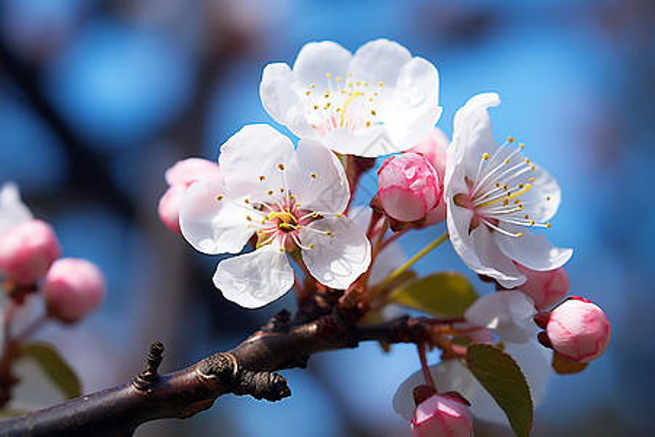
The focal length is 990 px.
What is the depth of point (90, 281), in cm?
22.3
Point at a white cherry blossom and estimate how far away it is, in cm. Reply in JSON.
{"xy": [497, 200], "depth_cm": 19.4}
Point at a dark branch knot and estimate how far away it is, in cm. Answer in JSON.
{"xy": [243, 379], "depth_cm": 16.2}
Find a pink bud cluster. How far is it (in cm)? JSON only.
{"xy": [415, 182], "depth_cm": 16.9}
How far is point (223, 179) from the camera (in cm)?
18.4
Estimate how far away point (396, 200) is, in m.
0.170
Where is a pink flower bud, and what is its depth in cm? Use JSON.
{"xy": [438, 163], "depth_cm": 18.1}
